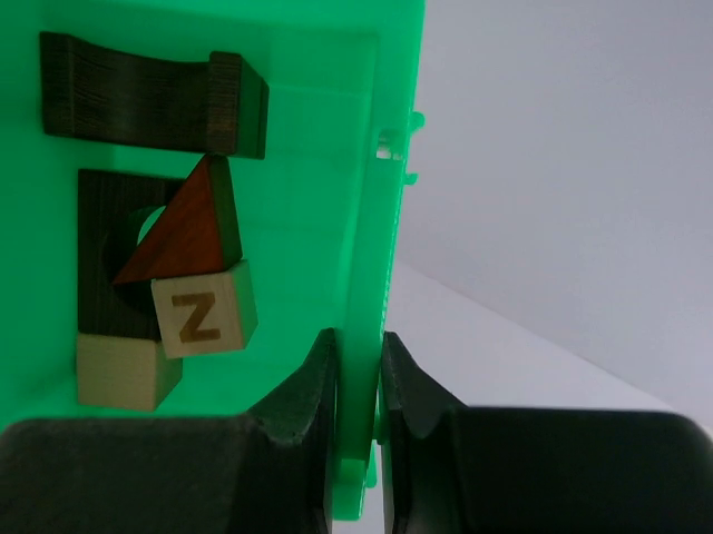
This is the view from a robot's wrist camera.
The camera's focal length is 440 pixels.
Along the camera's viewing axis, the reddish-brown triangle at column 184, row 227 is 16.5 centimeters out.
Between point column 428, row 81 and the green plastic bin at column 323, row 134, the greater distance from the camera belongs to point column 428, row 81.
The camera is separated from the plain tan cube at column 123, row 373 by 18.2 centimeters.
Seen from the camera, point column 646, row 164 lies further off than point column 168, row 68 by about 24.7 centimeters.
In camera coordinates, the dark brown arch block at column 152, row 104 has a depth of 16.3 centimeters.
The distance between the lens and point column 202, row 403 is 21.9 centimeters.
